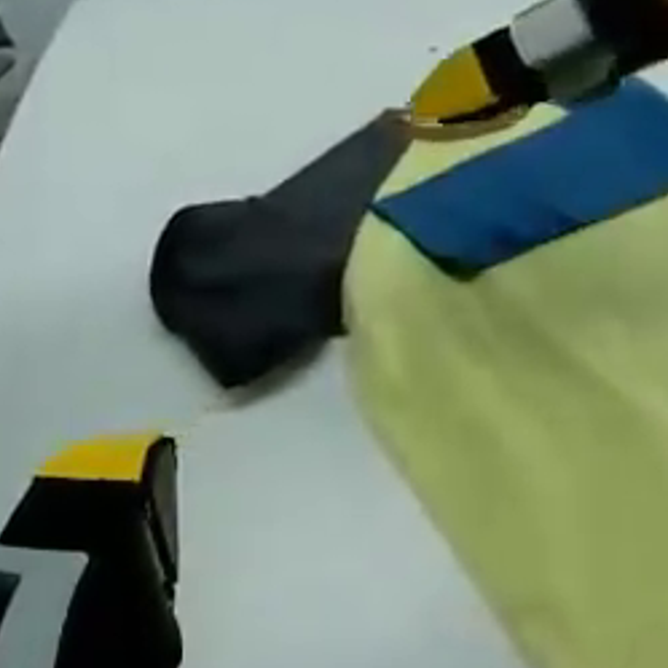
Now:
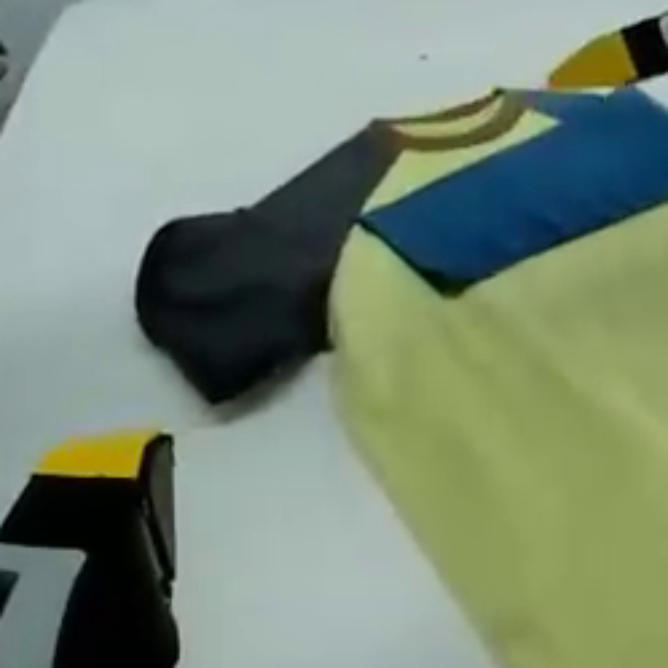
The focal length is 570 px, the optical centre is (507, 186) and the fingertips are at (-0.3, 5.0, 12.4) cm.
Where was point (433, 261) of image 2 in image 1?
[445, 248]
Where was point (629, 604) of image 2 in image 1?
[640, 587]
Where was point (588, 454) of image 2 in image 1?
[600, 438]
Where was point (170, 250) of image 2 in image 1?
[184, 236]
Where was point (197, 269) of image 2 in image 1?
[212, 256]
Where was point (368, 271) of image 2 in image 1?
[381, 257]
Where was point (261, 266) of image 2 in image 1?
[276, 254]
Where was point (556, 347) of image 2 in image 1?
[568, 334]
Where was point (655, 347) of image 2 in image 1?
[664, 334]
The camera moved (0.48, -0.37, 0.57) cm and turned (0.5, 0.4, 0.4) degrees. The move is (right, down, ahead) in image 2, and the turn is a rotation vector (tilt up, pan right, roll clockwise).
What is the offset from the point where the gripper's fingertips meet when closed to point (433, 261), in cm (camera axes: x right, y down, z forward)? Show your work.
In image 1: (445, 248)
Lens distortion: small
Without the rotation = (445, 248) rotated by (-0.5, -0.4, -0.4) degrees = (441, 254)
Shift in x = 441 − 433 = 8 px, too small to triangulate
Depth ≈ 33.0 cm
Right of the camera = (x − centre x) × depth ÷ focal length = (433 − 507) × 33.0 ÷ 570 = -4.3 cm
Down from the camera = (y − centre y) × depth ÷ focal length = (261 − 186) × 33.0 ÷ 570 = 4.3 cm
From the fingertips = (right, down, depth) − fingertips = (-4.3, 4.3, 33.0) − (-0.3, 5.0, 12.4) = (-4.0, -0.7, 20.6) cm
Between the fingers? no
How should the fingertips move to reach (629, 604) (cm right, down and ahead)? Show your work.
In image 1: (640, 587)
Lens distortion: too large to triangulate
Depth ≈ 18.2 cm
Right of the camera ≈ 4.9 cm
Down from the camera ≈ 17.0 cm
From the fingertips = (right, down, depth) − fingertips = (4.9, 17.0, 18.2) − (-0.3, 5.0, 12.4) = (5.2, 12.0, 5.8) cm
Between the fingers? no
